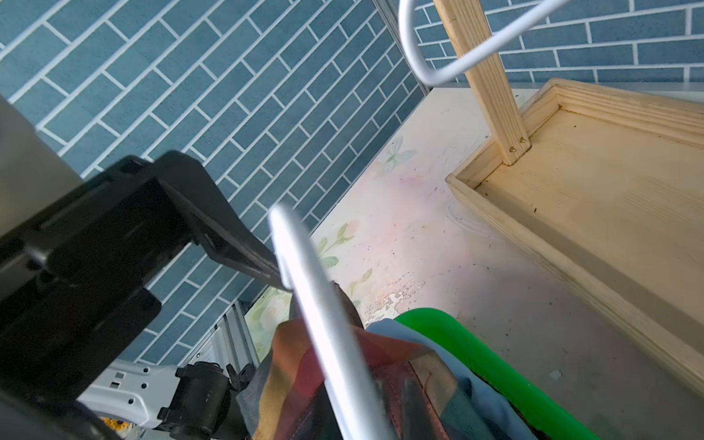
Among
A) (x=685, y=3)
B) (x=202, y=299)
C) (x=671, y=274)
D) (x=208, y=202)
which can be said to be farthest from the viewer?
(x=202, y=299)

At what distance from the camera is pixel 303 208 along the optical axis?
801 millimetres

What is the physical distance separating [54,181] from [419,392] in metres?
0.15

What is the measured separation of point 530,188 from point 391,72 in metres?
0.49

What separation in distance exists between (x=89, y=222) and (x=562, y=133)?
1.808ft

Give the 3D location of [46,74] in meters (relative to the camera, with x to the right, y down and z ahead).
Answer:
(-0.466, -0.211, 0.541)

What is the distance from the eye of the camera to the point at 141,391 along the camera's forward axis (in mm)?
422

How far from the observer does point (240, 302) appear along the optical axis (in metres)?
0.79

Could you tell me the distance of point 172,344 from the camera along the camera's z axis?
765 millimetres

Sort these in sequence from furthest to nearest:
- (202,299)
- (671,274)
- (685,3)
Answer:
(202,299) → (685,3) → (671,274)

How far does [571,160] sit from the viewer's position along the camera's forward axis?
1.390ft

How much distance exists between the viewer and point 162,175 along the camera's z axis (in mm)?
161

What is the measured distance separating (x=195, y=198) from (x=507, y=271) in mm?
380

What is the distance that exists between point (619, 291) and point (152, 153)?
75.3 centimetres

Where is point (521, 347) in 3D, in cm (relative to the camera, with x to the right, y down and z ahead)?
(19.3, 13.5, 34.3)

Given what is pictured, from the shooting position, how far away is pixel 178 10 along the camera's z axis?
22.99 inches

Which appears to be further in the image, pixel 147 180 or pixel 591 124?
pixel 591 124

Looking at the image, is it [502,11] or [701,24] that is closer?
[701,24]

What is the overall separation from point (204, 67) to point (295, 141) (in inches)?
8.49

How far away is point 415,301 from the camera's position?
18.52 inches

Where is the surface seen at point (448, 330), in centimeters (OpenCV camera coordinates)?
(10.0, 10.5, 31.6)

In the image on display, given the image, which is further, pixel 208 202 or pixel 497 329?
pixel 497 329

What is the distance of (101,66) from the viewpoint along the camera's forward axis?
565 millimetres
